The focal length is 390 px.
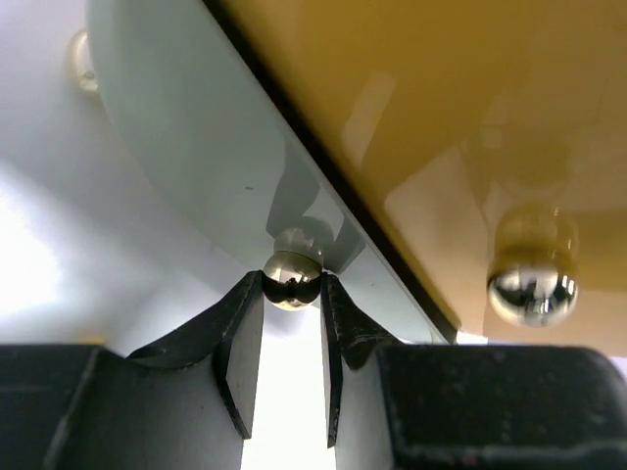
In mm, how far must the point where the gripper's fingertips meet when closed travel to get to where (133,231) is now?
67

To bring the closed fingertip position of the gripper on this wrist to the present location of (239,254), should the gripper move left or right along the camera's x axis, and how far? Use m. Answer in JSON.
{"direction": "left", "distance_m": 0.022}

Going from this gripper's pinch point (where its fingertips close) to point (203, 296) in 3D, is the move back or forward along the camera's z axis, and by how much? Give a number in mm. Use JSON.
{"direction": "forward", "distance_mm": 36}

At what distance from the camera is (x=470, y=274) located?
0.121 meters

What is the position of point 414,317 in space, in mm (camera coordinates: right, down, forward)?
(43, 32, 153)

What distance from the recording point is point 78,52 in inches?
5.08

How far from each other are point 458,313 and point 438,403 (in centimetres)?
13.5

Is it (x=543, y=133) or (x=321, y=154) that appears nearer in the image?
(x=543, y=133)

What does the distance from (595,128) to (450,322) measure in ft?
0.383

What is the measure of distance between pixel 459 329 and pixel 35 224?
170 mm

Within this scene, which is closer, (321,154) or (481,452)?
(481,452)

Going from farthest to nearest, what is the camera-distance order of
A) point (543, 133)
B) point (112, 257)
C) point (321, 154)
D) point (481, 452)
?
point (112, 257) > point (321, 154) > point (543, 133) > point (481, 452)

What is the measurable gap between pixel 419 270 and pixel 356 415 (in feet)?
0.271

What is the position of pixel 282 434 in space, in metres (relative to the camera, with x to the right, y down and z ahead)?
(-0.015, 0.123, 0.241)

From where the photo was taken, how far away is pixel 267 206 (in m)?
0.121

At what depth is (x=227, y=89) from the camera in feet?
0.281

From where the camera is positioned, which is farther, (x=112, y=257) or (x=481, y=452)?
(x=112, y=257)

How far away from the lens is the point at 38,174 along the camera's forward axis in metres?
0.126

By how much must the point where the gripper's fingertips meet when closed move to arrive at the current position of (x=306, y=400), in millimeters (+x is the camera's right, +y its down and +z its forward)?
(5, 94, 113)

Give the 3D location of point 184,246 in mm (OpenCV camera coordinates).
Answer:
(-55, 3, 175)

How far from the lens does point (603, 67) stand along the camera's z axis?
0.055 meters

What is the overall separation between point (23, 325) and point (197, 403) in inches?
3.89

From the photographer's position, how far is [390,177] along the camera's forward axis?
3.63 inches

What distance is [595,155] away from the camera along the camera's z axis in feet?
0.226

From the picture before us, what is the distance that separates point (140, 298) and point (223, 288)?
0.152ft

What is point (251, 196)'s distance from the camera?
0.395ft

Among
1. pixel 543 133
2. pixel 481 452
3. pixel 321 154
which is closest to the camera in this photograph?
pixel 481 452
